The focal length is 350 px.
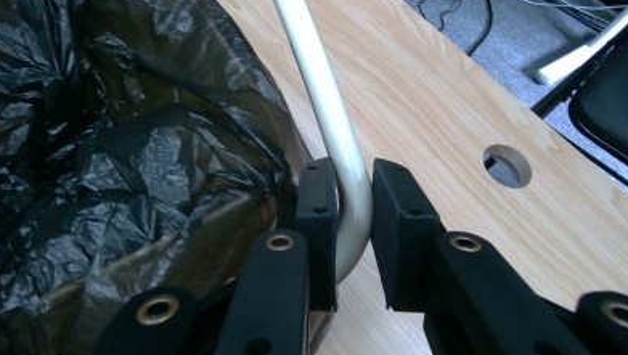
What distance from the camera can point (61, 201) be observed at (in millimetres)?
130

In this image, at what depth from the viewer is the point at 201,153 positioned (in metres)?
0.135

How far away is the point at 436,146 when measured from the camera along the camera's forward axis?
1.106 feet

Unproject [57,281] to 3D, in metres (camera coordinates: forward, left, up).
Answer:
(0.105, 0.077, -0.031)

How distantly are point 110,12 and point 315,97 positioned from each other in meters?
0.145

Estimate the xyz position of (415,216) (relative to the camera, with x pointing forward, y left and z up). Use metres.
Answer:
(0.075, -0.022, -0.008)

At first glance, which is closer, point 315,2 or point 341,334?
point 341,334

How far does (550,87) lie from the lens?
130.7cm

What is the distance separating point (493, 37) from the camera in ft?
4.664

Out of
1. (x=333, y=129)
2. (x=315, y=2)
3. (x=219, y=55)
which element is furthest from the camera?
(x=315, y=2)

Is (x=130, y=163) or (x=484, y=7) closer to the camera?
(x=130, y=163)

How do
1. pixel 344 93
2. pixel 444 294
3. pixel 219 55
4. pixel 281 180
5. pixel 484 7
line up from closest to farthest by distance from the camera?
pixel 444 294, pixel 281 180, pixel 219 55, pixel 344 93, pixel 484 7

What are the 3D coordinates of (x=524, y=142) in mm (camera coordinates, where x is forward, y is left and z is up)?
(355, -217, 36)

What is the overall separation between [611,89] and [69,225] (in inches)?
34.73

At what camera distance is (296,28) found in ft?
0.326

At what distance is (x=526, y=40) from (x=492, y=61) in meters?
0.245

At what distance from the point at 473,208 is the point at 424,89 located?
140mm

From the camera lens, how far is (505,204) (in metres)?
0.315

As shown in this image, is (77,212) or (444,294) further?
(77,212)

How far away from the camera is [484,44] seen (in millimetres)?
1394

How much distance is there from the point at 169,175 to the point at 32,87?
0.098m

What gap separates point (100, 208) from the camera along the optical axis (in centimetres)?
11.7

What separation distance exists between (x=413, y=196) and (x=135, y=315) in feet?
0.201
